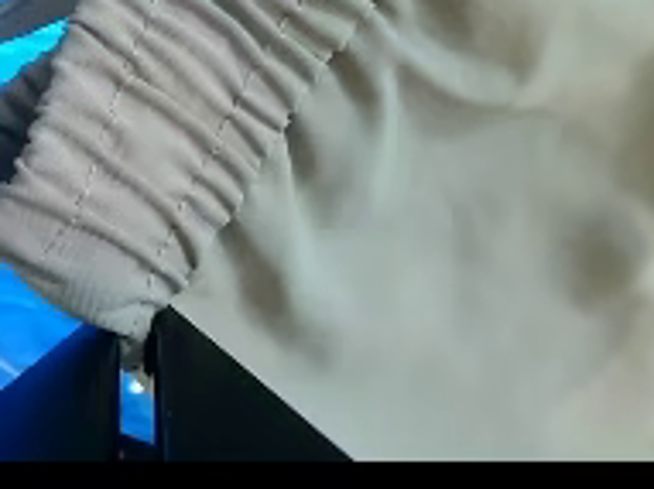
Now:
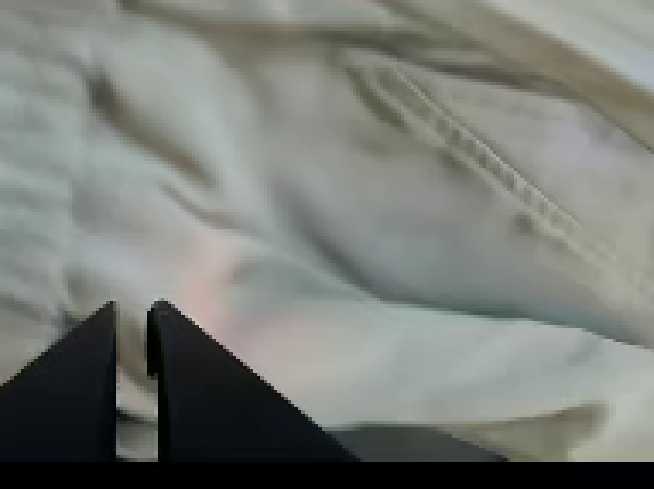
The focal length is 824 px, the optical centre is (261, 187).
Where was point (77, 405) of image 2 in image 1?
on the gripper
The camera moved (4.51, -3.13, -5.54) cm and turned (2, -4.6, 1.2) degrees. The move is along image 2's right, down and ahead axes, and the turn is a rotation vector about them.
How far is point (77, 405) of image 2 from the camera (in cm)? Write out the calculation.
In image 1: it moves with the camera, so can't triangulate
Depth by eye ≈ 11.4 cm
